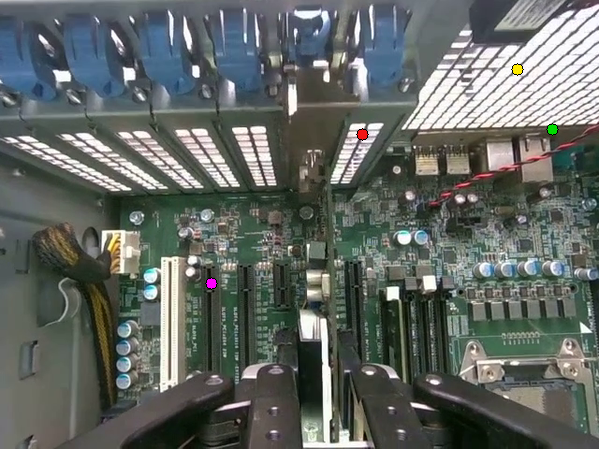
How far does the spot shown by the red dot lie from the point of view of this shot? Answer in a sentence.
The spot shown by the red dot sits about 137 millimetres away.
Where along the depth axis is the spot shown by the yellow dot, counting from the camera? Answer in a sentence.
I'd estimate 132 millimetres.
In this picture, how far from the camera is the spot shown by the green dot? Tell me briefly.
About 189 millimetres.
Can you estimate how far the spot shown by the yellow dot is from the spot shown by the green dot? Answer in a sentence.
I get 77 millimetres.
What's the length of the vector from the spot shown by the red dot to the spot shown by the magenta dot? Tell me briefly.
Somewhere around 119 millimetres.
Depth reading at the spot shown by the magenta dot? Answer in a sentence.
I'd estimate 205 millimetres.
